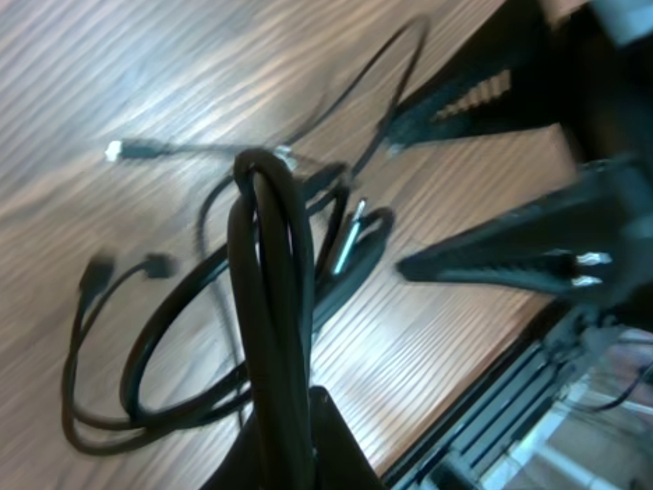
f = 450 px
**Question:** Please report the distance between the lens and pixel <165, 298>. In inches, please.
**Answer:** 12.6 inches

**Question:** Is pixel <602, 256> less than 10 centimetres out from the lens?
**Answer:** No

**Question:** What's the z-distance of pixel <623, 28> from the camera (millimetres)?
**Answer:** 149 millimetres

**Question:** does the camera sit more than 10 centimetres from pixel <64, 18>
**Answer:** Yes

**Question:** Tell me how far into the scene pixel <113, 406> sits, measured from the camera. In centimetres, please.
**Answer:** 31.7 centimetres

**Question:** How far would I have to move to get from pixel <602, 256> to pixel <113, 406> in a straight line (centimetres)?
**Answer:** 31.5 centimetres

